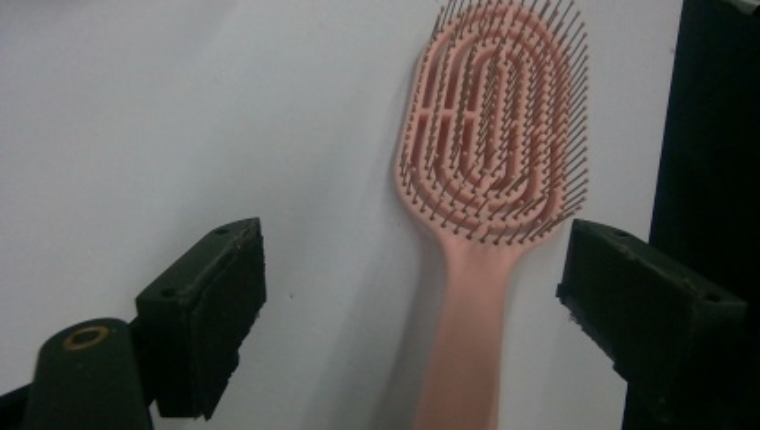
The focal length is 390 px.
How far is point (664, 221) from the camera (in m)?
0.175
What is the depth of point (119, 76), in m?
0.185
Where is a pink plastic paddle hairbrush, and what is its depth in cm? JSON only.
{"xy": [492, 181], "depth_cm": 15.3}
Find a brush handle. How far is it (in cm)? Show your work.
Position in the image: (457, 407)
Opposite edges: (437, 336), (500, 347)
Apparent size = sqrt((500 - 437)^2 + (347 - 336)^2) = 64 px
Physical size ≈ 2.1 cm
Depth = focal length * physical size / apparent size = 390 * 2.1 / 64 = 12.8 cm
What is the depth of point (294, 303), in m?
0.150
